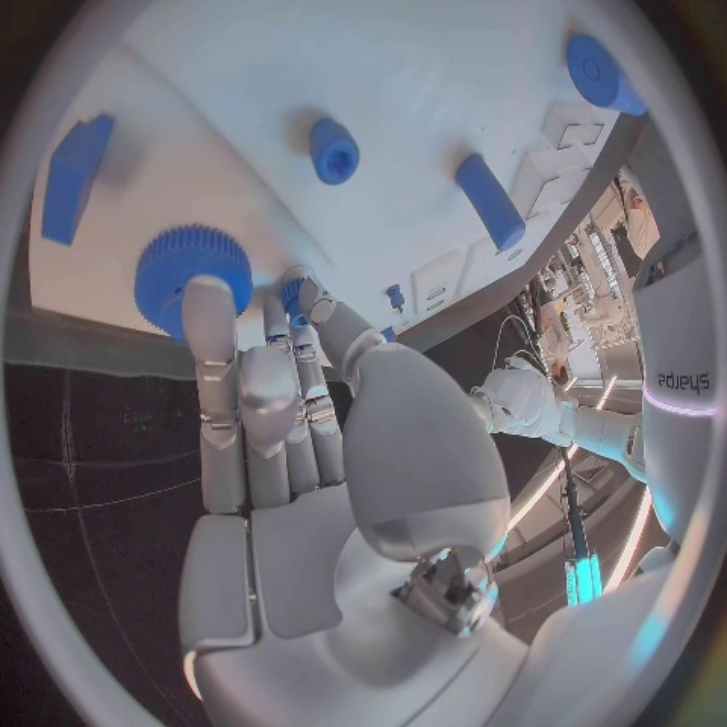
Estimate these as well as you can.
### Estimate, in the real 3D scene, the distance from the short blue cylinder at (x=335, y=152) to the blue peg at (x=491, y=200). Answer in inches. Return JSON.
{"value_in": 2.8}

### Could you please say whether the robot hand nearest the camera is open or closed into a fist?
The hand is open, with its fingers extended rather than closed into a fist.

### What's the camera depth reading for the blue peg at (x=491, y=200), in inches? Return JSON.
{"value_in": 2.7}

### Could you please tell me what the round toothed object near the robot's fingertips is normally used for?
It is normally used to pass turning motion to another toothed part in a machine.

### What is the depth value of the short blue cylinder at (x=335, y=152), in inches? Return JSON.
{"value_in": 2.0}

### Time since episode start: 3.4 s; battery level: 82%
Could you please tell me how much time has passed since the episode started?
3.4 seconds have passed since the episode started.

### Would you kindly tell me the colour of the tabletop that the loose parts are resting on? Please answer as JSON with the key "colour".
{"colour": "white"}

### Which is the far one, the point at (x=184, y=467) or the point at (x=361, y=229)? Return JSON.
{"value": "point at (x=184, y=467)"}

